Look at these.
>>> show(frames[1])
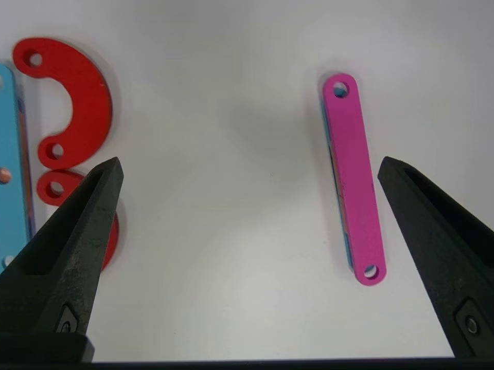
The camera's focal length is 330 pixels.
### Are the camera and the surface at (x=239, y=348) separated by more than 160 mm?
Yes.

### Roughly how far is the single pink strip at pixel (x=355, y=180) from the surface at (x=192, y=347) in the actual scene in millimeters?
149

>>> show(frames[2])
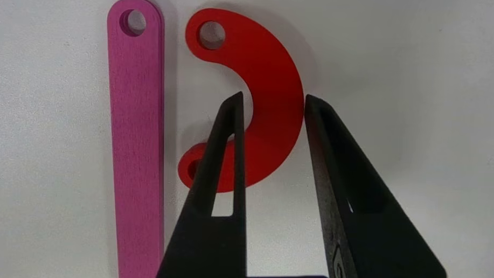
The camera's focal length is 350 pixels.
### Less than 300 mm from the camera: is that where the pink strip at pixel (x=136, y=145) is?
Yes.

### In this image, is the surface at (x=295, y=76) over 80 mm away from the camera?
Yes.

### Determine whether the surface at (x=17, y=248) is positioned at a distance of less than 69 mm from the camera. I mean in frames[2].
No.

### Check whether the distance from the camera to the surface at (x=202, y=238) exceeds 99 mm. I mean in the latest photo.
No.

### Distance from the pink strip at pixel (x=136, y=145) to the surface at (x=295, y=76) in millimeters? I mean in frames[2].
65

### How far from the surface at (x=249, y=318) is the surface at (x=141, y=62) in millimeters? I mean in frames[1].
172

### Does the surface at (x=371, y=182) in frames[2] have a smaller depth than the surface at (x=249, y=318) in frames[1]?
Yes.

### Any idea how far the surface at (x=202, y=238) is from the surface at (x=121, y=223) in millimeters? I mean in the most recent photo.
80

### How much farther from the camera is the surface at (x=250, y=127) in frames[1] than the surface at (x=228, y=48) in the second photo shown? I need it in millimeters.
78

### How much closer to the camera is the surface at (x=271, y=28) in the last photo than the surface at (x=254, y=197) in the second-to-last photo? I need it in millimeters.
82

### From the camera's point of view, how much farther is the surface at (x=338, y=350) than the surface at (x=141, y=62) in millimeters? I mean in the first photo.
41

